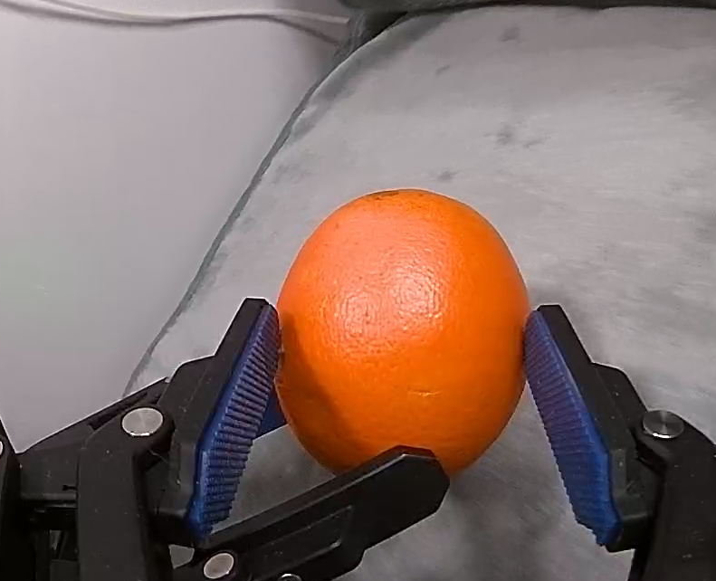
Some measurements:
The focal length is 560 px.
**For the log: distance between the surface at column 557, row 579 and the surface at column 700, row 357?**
About 8.0 cm

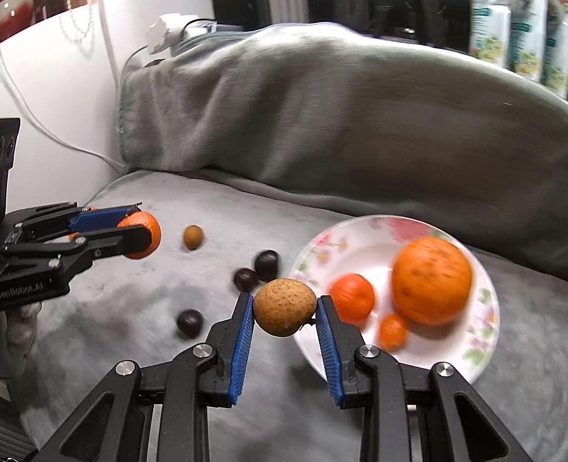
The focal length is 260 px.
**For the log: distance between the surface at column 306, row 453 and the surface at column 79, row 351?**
About 23.5 cm

